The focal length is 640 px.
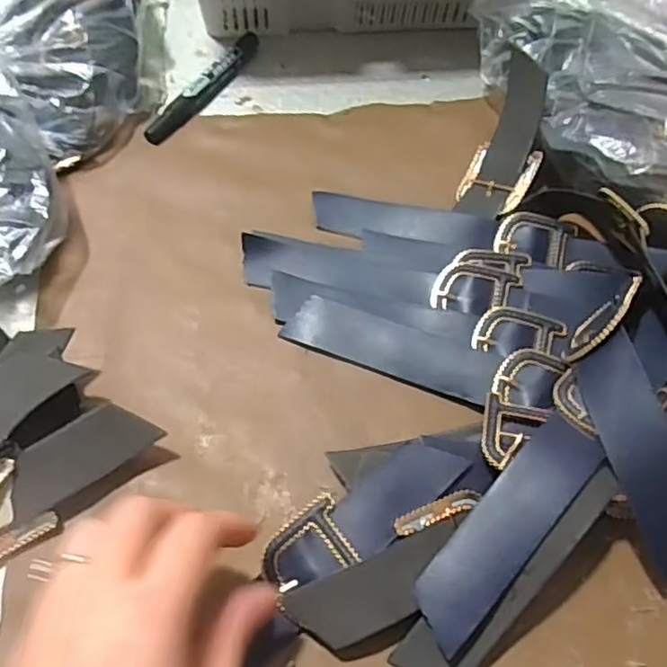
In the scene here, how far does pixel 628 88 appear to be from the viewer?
0.40 metres

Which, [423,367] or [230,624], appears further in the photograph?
[423,367]

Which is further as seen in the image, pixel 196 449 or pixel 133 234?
pixel 133 234

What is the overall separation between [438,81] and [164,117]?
0.21 metres

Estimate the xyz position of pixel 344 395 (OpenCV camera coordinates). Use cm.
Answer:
(0.6, 3.6, 36.2)

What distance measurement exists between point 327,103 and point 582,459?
320 millimetres

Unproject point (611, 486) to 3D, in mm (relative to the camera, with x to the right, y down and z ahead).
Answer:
(130, 72, 298)

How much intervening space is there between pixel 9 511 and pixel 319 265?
0.706 feet

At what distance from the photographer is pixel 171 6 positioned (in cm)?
53.6

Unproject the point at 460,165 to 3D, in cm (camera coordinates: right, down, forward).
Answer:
(9.0, -11.9, 45.2)

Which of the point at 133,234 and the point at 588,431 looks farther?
the point at 133,234

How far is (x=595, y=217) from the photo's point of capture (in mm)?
422

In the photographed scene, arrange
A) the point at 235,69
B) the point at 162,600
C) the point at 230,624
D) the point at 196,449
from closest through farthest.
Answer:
the point at 162,600
the point at 230,624
the point at 196,449
the point at 235,69

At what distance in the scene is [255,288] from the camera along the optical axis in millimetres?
391

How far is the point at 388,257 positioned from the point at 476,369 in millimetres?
95

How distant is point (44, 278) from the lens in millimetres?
389

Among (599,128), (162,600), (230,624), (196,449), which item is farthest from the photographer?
(599,128)

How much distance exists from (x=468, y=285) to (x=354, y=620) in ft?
0.66

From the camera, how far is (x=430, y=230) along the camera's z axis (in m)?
0.42

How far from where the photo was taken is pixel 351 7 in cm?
50.3

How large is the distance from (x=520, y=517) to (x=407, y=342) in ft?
0.39

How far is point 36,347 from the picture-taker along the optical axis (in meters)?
0.33

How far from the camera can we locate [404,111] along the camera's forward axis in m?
0.48
